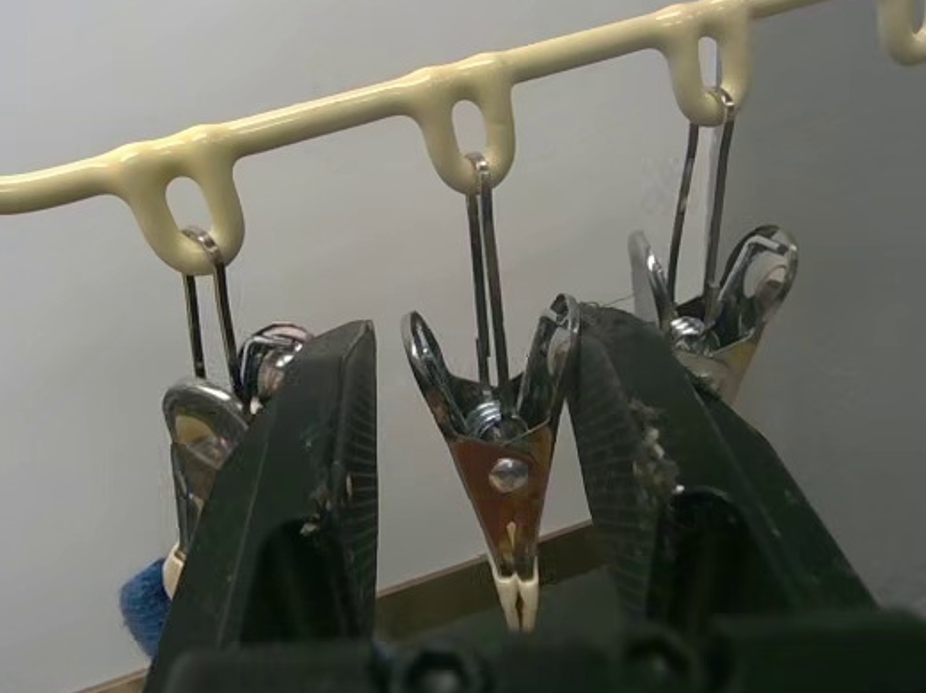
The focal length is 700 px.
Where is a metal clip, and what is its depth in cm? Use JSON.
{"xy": [498, 425], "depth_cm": 10.8}
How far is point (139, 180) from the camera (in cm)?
9.7
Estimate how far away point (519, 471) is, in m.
0.11
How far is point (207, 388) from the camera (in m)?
0.12
